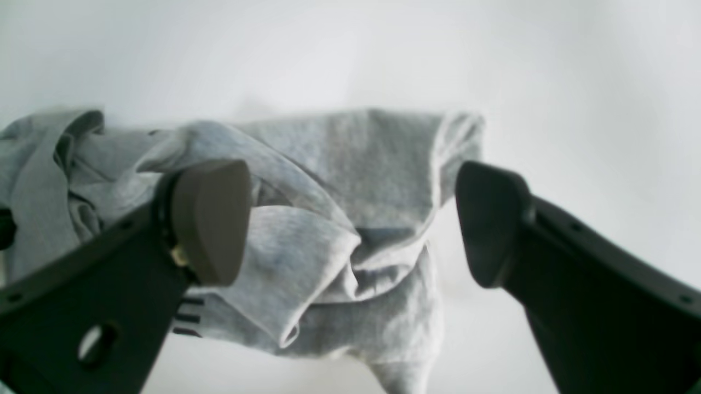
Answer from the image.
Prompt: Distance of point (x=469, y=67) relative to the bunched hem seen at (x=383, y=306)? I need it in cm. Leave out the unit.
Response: 17.5

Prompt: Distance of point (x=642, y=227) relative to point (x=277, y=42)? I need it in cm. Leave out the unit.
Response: 28.0

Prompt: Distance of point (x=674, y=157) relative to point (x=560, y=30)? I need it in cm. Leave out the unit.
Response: 10.0

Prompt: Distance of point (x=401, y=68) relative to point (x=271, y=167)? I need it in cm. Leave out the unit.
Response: 12.0

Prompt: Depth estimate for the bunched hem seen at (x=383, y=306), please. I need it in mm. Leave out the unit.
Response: 212

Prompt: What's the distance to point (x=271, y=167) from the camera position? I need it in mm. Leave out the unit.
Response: 231

